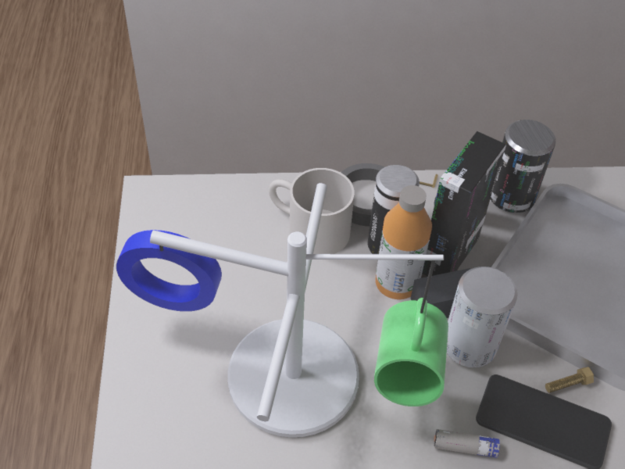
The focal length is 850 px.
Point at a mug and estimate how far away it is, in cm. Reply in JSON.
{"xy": [334, 201], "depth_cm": 115.0}
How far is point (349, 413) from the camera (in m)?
0.982
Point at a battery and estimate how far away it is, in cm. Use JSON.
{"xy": [466, 443], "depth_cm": 94.1}
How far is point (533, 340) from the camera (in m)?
1.045
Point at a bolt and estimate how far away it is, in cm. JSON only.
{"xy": [571, 380], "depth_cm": 100.1}
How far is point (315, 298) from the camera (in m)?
1.082
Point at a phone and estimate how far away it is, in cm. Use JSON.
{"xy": [544, 421], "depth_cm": 97.4}
